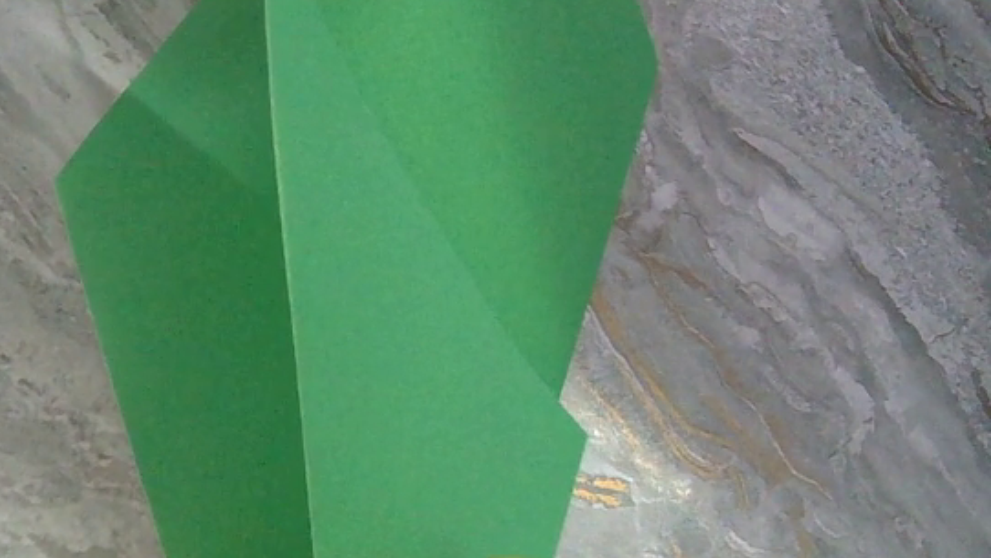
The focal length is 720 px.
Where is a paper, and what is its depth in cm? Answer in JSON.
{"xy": [342, 207], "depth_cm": 8.6}
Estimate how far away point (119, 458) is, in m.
0.11
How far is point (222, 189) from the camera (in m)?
0.11
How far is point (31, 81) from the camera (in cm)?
12.9
